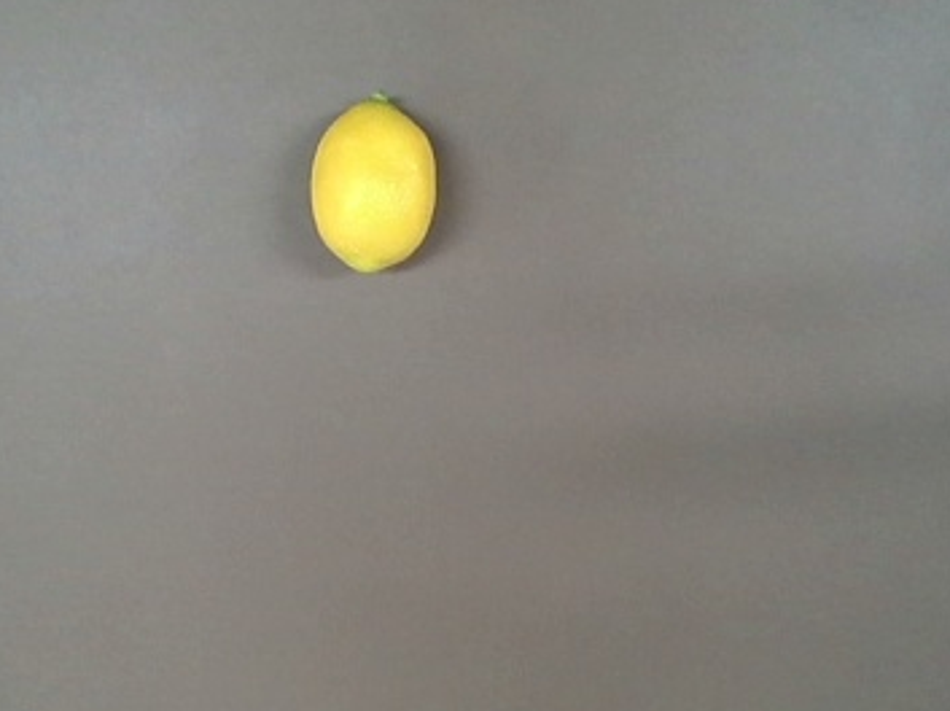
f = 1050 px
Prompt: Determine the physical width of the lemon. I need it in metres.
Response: 0.062m

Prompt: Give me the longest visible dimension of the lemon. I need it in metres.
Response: 0.088m

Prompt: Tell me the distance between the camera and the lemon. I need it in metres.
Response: 0.517m

